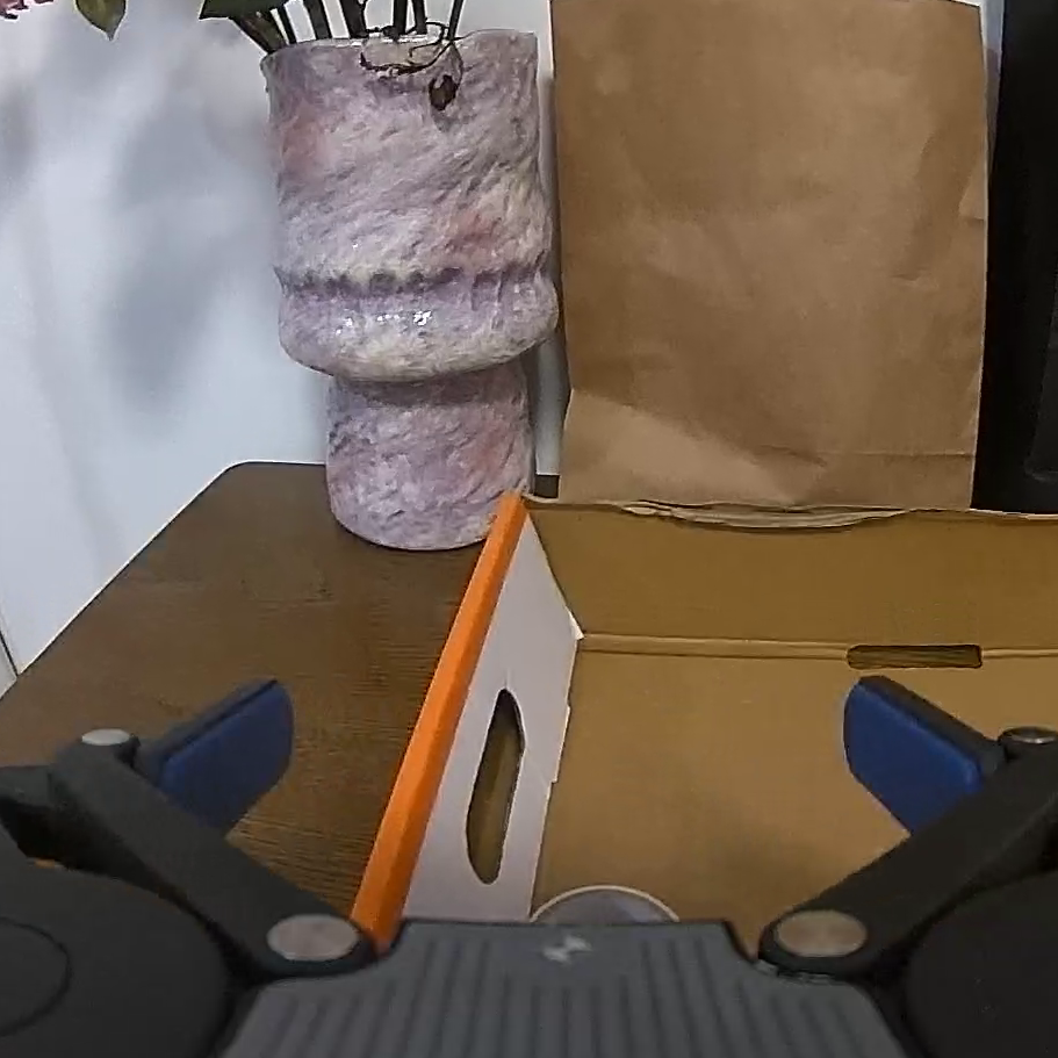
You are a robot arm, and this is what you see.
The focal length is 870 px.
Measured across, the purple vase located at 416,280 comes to 12.4 cm.
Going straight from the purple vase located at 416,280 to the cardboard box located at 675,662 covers 18.7 cm.
